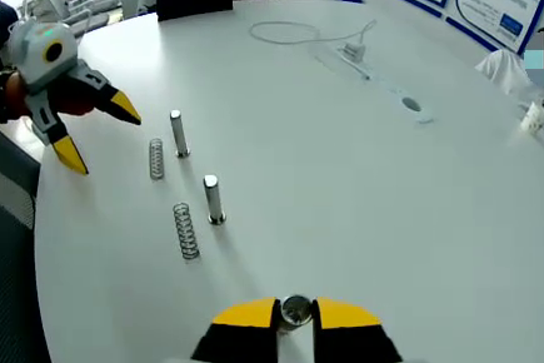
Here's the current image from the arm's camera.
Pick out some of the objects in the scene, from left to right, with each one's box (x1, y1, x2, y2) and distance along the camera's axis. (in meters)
1. metal spring: [149, 138, 164, 180]; 0.276 m
2. metal spring: [173, 203, 200, 260]; 0.219 m

